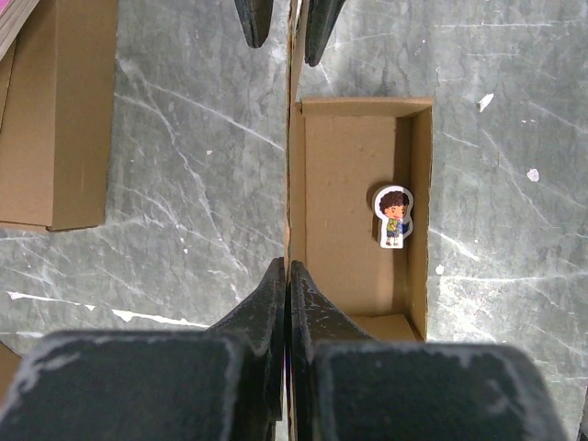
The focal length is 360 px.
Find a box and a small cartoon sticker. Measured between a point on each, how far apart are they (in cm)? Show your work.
Box: pixel (58, 71), depth ~ 27.2 cm
Small cartoon sticker: pixel (392, 201), depth ~ 28.4 cm
Gap across the image ~ 27.6 cm
Depth gap = 28.4 - 27.2 = 1.2 cm
Total distance = sqrt(gap across the image**2 + depth gap**2) = sqrt(27.6**2 + 1.2**2) = 27.6 cm
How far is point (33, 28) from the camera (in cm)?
26.8
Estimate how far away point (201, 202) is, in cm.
32.8
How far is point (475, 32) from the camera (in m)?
0.285
